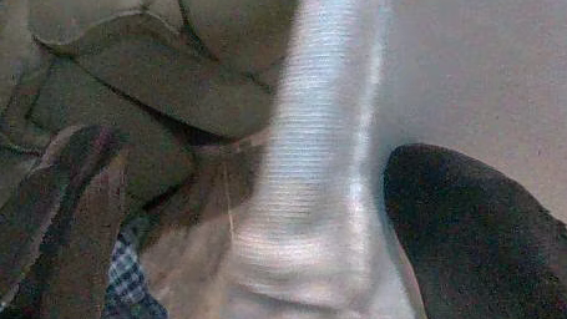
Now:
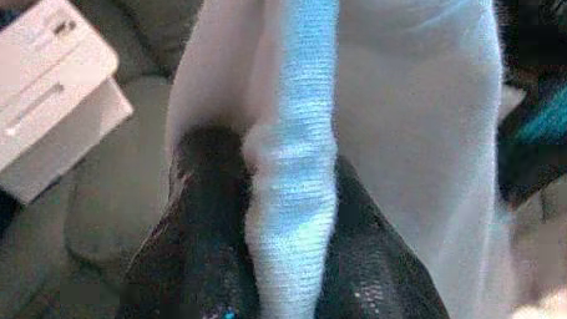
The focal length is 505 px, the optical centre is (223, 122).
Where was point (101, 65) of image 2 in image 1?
out of view
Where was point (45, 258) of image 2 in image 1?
[17, 53]
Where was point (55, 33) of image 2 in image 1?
out of view
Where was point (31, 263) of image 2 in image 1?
[5, 61]
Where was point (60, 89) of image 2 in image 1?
out of view
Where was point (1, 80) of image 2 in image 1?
out of view
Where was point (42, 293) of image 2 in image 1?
[24, 87]
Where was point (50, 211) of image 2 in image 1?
[12, 9]
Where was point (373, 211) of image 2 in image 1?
on the gripper
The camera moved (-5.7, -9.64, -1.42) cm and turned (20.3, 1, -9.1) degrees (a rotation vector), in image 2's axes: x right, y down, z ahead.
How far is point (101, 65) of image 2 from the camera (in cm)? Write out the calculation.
Same point in image 1: out of view, so can't triangulate
Estimated depth ≈ 92.8 cm
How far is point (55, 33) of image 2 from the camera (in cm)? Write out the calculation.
Same point in image 1: out of view, so can't triangulate
Estimated depth ≈ 91.9 cm
